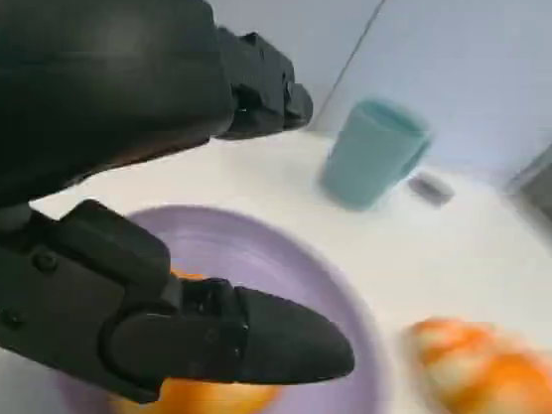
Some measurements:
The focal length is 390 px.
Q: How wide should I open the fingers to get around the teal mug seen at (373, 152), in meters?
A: About 0.106m
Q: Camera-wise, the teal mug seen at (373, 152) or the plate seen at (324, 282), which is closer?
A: The plate
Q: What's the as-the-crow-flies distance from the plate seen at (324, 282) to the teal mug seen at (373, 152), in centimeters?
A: About 14.8cm
